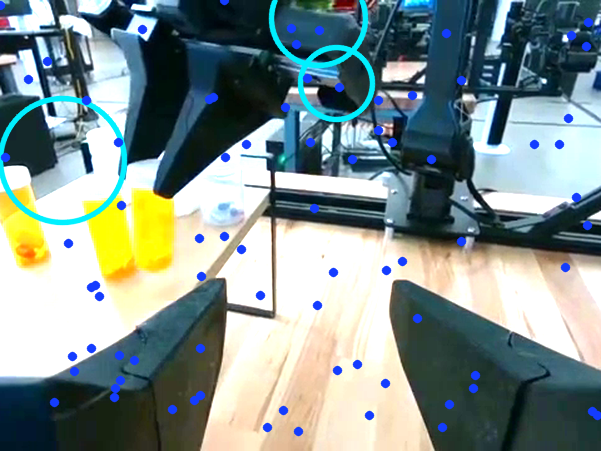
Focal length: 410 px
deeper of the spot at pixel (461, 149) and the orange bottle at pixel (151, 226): The spot at pixel (461, 149)
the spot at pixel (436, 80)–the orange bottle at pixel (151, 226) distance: 399 mm
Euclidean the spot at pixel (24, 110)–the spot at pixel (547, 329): 3422 mm
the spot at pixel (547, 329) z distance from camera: 422 mm
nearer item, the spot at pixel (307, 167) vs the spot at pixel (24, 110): The spot at pixel (307, 167)
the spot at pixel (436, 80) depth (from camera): 495 mm
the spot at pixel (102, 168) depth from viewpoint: 322 mm
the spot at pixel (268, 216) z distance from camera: 639 mm
